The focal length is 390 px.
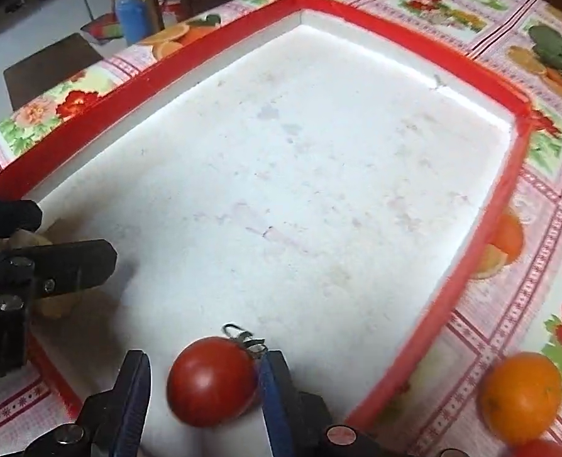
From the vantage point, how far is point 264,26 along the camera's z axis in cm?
26.8

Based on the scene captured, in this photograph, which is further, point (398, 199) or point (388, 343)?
point (398, 199)

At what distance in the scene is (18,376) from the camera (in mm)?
132

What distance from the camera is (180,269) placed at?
0.541ft

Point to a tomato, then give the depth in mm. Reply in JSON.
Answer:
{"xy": [212, 381], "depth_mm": 100}

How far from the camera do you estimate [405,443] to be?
127 millimetres

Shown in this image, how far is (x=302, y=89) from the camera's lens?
0.791 feet

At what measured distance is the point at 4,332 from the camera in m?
0.071

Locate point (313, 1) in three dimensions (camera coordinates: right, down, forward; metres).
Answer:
(0.035, -0.182, 0.274)

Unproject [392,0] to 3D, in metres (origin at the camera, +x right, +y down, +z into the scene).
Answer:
(0.129, -0.237, 0.346)

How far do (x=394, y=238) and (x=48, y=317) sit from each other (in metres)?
0.163

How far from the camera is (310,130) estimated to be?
0.714ft

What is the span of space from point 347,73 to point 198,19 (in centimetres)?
14.6

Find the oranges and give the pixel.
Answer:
[520,396]

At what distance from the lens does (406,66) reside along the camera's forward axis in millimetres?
262

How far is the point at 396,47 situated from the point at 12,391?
1.045 feet

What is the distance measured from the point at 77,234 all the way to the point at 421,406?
0.584 ft

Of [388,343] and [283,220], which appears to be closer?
[388,343]
